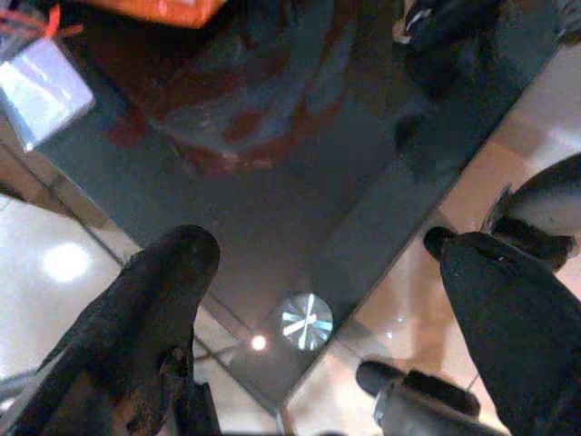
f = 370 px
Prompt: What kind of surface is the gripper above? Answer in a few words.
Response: A dark, glossy tabletop

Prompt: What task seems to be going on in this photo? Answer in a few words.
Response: Unclear; gripper held open over a table

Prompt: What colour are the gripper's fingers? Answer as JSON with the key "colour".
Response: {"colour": "black"}

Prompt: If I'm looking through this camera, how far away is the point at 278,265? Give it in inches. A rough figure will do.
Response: 9 in

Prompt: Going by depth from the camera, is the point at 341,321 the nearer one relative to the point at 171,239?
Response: nope

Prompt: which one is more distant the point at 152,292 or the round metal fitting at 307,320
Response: the round metal fitting at 307,320

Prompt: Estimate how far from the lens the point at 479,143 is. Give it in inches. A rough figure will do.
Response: 9 in

